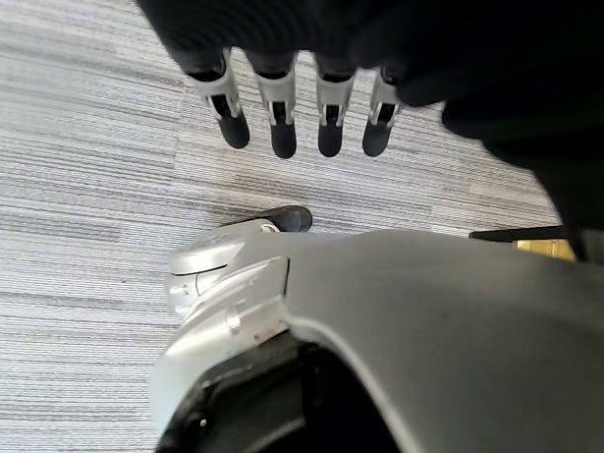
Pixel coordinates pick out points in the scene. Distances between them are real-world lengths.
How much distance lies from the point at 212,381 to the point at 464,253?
0.094 meters

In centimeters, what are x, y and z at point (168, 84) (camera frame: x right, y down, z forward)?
(-24.5, -25.9, 58.7)

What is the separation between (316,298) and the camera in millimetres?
116

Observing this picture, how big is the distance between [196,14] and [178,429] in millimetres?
111

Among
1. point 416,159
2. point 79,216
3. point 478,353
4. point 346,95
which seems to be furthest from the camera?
point 416,159

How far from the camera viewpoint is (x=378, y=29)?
0.059 m

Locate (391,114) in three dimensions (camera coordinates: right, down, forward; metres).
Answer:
(0.041, -0.051, 0.143)

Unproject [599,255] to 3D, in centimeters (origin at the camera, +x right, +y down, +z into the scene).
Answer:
(7.6, 0.8, 7.7)

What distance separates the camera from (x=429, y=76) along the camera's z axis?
2.45 inches

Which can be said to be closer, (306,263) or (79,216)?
(306,263)

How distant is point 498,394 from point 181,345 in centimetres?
12.4

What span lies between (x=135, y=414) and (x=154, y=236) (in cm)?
31.3

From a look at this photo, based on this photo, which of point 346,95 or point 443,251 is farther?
point 346,95

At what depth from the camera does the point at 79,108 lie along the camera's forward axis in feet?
1.789

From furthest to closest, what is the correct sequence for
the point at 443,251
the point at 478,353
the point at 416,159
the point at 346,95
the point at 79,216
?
the point at 416,159 → the point at 79,216 → the point at 346,95 → the point at 443,251 → the point at 478,353

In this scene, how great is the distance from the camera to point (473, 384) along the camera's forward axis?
0.212 ft

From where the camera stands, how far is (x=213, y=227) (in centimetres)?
58.4

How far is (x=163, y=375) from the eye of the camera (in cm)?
13.9

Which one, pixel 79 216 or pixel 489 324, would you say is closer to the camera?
pixel 489 324

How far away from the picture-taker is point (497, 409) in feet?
0.193

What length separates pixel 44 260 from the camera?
51.5 centimetres

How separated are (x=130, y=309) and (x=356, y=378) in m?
0.565

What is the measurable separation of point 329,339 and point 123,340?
566 mm
